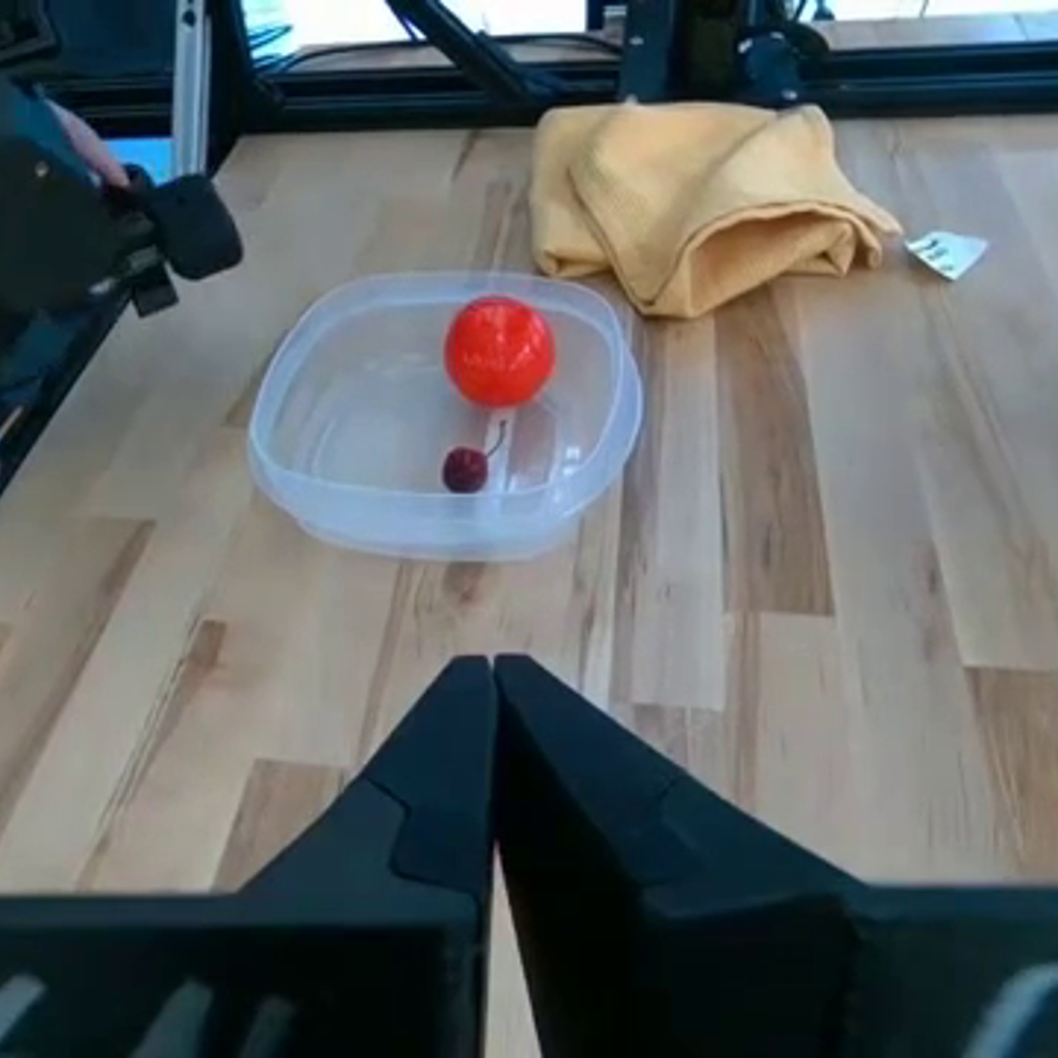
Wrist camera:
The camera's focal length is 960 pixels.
<question>open gripper how much for the orange toy fruit at (498, 351)?</question>
<answer>0.052 meters</answer>
<question>The red fruit at (465, 465) from the orange toy fruit at (498, 351), distance?</question>
<answer>0.059 meters</answer>
